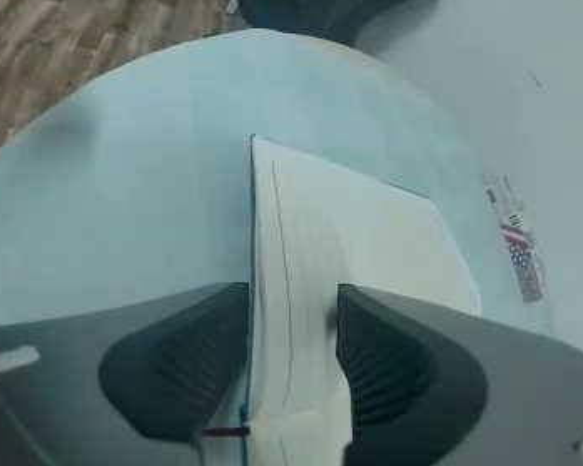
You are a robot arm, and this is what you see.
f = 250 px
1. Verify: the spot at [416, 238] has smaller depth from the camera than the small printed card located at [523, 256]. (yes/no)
yes
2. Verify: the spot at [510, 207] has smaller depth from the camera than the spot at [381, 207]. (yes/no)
no
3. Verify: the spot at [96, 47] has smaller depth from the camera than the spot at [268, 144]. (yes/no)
no
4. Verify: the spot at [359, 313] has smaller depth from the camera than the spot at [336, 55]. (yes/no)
yes
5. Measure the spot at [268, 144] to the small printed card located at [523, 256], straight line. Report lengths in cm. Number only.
50.0
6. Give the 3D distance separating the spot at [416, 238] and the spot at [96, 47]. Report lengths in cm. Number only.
147.1
